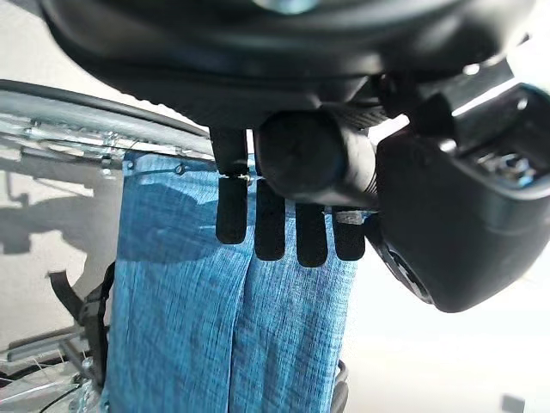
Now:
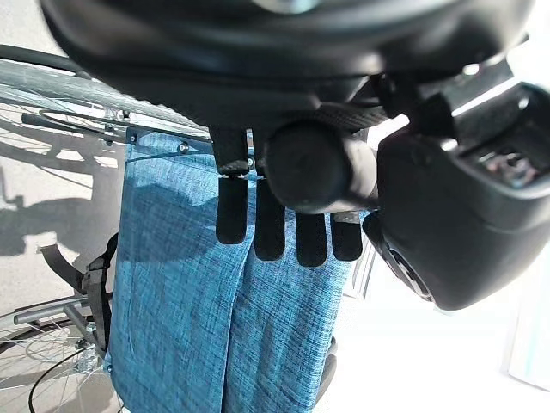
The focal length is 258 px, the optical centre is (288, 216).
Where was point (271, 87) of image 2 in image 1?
on the gripper
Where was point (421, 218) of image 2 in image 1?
on the gripper
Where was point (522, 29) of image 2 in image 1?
on the gripper
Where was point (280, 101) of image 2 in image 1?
on the gripper
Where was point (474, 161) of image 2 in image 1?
on the gripper
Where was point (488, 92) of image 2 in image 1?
on the gripper
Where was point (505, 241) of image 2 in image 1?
on the gripper
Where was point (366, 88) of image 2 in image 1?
on the gripper
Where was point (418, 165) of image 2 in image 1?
on the gripper
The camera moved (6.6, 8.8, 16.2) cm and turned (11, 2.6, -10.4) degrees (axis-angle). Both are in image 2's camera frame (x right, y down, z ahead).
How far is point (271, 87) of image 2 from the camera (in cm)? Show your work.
In image 1: it moves with the camera, so can't triangulate
Depth ≈ 5.3 cm
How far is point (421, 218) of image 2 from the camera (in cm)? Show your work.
In image 1: it moves with the camera, so can't triangulate
Depth ≈ 6.1 cm
